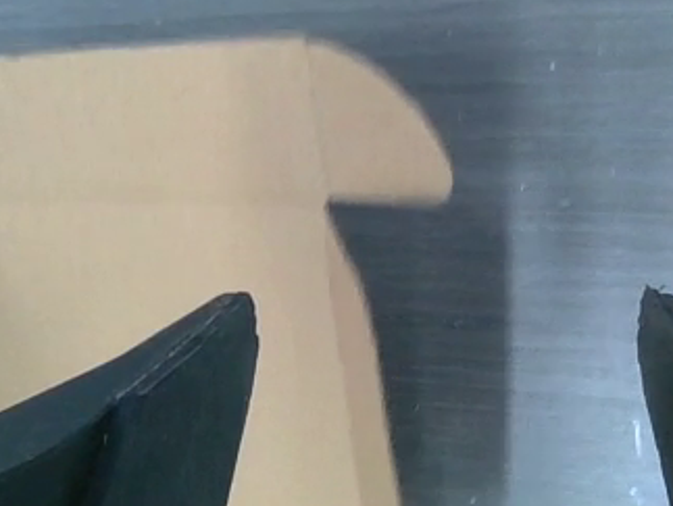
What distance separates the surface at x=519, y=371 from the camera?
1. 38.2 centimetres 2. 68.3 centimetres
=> 1
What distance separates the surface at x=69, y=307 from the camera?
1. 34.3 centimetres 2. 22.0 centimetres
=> 1
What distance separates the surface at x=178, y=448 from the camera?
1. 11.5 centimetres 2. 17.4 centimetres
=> 1
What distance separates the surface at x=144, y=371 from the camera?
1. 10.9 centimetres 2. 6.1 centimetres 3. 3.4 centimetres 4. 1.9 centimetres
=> 1
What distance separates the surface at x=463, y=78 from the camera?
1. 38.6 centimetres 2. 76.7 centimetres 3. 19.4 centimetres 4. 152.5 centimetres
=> 1
